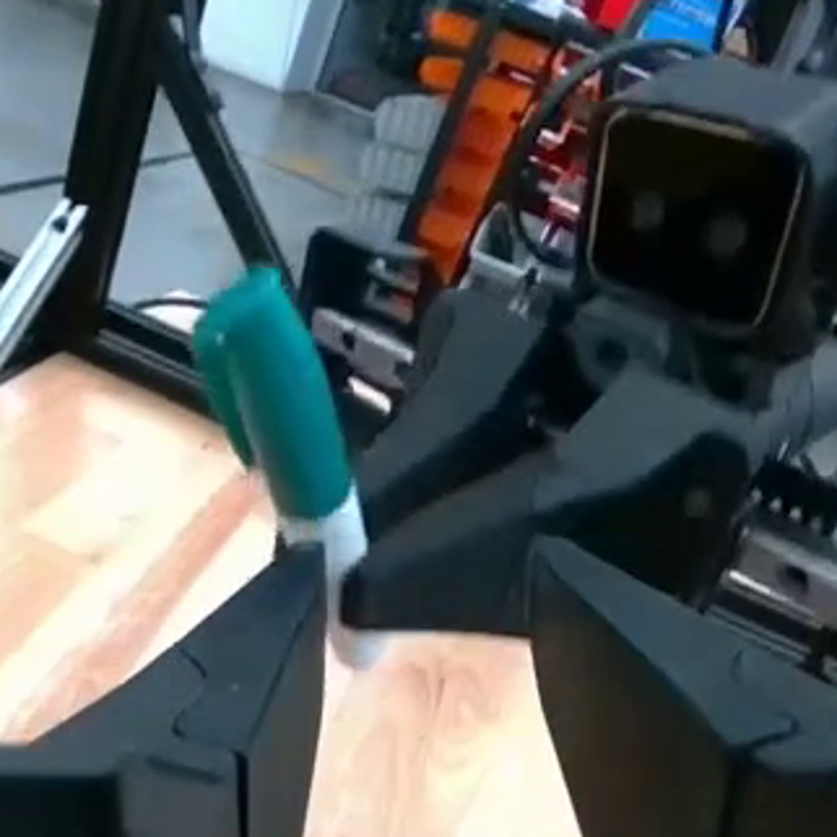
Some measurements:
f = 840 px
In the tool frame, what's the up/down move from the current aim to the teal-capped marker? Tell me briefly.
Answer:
29 millimeters up.
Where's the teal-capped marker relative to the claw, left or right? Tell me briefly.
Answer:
I'd say left.
